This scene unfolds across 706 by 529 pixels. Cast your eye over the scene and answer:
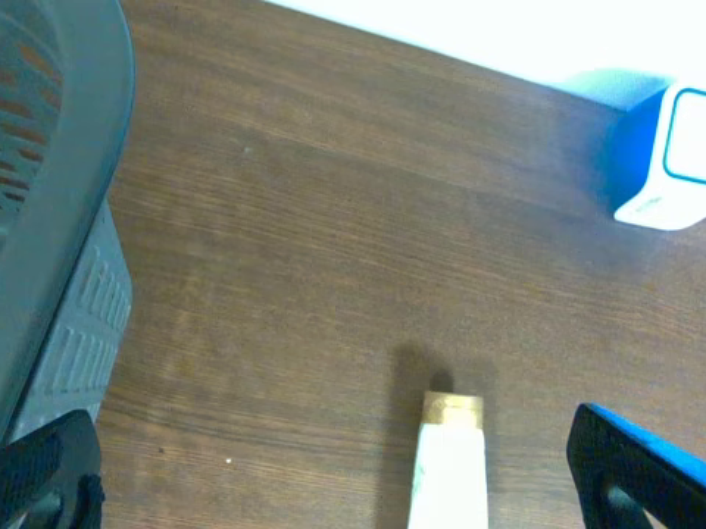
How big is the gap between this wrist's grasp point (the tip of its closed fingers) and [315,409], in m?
0.31

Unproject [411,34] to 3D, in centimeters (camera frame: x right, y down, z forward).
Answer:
(6.0, -24.1, 50.2)

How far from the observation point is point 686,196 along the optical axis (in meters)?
0.46

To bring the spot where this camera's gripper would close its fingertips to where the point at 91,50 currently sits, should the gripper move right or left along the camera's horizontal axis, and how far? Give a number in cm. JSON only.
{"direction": "left", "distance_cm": 6.9}

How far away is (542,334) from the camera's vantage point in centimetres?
45.8

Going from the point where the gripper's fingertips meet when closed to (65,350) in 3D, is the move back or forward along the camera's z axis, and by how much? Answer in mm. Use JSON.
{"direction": "forward", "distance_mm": 106}

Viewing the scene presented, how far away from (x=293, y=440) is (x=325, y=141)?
271 mm

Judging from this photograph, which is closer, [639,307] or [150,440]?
[150,440]

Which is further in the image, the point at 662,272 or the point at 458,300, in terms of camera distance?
the point at 662,272

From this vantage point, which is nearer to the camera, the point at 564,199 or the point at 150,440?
the point at 150,440

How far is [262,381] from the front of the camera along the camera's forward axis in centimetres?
38.8

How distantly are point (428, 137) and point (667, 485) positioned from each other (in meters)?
0.45

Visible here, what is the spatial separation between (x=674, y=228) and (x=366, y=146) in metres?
0.34

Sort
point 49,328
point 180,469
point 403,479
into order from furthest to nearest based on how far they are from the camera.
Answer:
point 403,479 → point 180,469 → point 49,328

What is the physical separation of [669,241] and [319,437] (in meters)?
0.43

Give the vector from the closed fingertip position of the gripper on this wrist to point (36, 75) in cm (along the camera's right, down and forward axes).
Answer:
(-12.9, -11.3, 9.9)

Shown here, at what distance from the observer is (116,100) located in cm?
12.9

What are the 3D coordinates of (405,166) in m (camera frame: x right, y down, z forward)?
(0.051, -0.096, 0.472)

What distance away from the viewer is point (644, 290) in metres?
0.50

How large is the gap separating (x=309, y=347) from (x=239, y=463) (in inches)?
4.18

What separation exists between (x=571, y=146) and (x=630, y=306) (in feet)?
0.59

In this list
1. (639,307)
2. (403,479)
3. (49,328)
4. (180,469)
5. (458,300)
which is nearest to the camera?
(49,328)

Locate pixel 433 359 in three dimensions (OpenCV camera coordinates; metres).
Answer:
(0.071, 0.084, 0.427)

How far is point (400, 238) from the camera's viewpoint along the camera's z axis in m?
0.45

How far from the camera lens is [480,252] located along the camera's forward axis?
467mm

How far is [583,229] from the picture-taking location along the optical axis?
500mm

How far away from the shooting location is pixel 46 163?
0.12 meters
